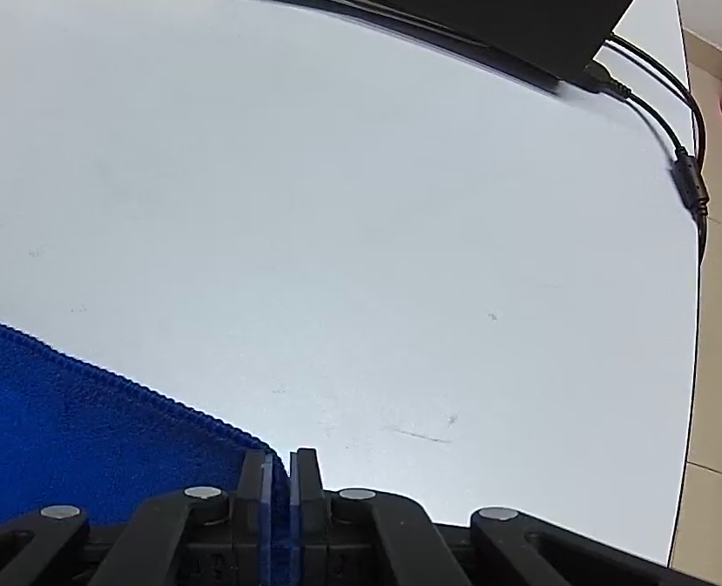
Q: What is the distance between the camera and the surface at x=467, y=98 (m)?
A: 0.312 m
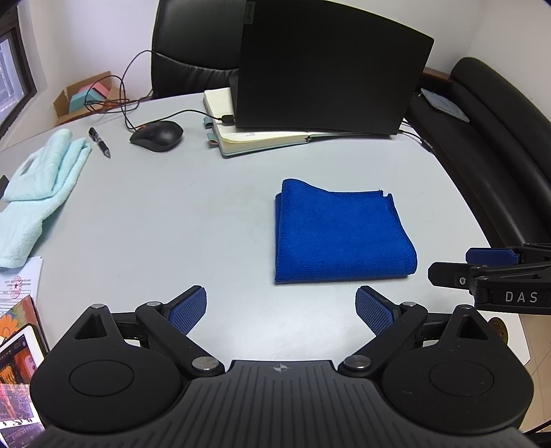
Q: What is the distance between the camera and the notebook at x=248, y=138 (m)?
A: 0.386 m
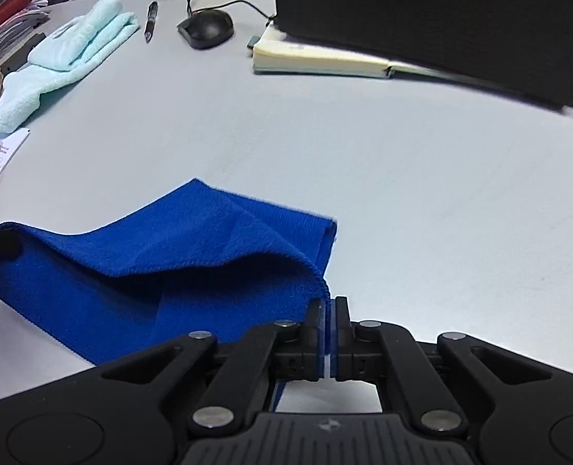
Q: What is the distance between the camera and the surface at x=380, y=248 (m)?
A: 0.270 m
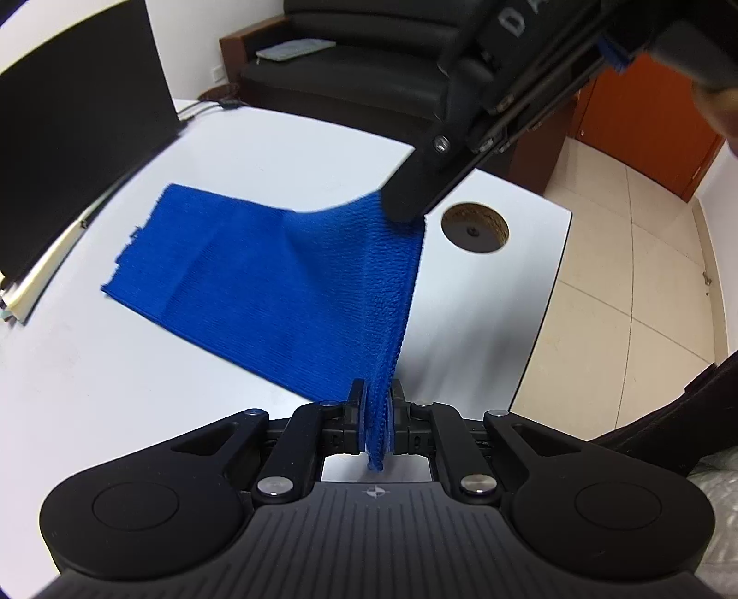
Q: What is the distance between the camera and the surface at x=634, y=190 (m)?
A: 1.556 m
